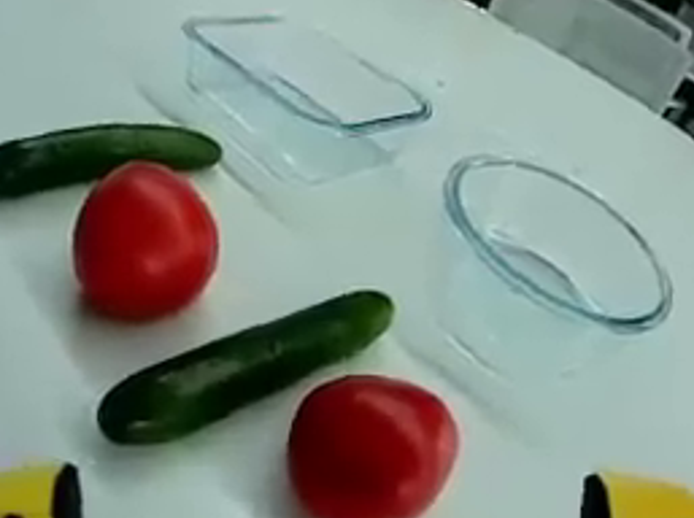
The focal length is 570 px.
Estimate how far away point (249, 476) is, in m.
0.22
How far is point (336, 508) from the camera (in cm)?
19.2
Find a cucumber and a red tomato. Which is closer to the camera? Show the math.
Cucumber: pixel (198, 389), depth: about 21.5 cm
Red tomato: pixel (144, 227), depth: about 23.9 cm
Compare the depths: 21.5 < 23.9
Answer: cucumber
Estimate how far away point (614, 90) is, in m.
1.03
